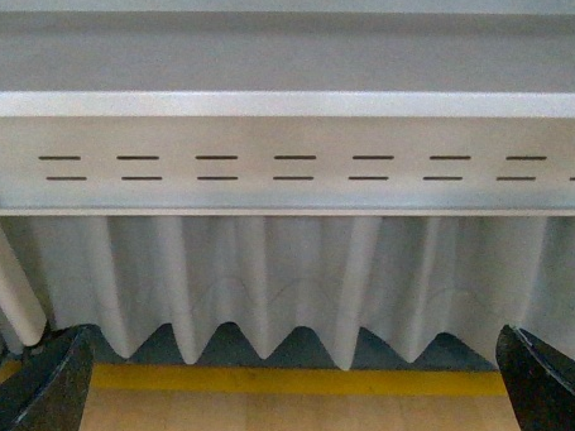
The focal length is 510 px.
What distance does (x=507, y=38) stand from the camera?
0.51 meters

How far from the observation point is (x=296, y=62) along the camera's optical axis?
0.43 m

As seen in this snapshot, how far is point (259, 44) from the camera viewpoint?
1.526 ft

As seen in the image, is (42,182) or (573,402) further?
(42,182)

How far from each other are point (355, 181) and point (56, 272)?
45.5 cm

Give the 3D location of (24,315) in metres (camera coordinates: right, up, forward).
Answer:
(-0.347, -0.132, 0.634)

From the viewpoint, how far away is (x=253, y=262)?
69.4 centimetres

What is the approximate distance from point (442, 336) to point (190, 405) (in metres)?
0.43

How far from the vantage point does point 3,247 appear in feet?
1.91

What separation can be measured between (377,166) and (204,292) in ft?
1.09

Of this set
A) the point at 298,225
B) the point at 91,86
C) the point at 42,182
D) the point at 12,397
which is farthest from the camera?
the point at 298,225

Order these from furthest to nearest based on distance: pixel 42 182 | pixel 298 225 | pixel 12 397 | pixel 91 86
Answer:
pixel 298 225, pixel 42 182, pixel 91 86, pixel 12 397

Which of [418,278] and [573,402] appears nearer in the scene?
[573,402]

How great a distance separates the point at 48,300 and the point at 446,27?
646 mm

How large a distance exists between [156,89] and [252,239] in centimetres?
34.1

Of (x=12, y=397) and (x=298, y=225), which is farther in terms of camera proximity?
(x=298, y=225)

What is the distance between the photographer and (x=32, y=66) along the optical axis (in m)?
0.40

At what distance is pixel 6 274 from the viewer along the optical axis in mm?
589

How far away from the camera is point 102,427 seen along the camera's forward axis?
0.71 meters

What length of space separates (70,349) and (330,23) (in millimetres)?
508

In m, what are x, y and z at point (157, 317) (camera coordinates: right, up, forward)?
(-0.207, -0.163, 0.785)

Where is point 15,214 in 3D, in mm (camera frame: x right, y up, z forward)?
(-307, 2, 544)

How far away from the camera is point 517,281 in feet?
2.30
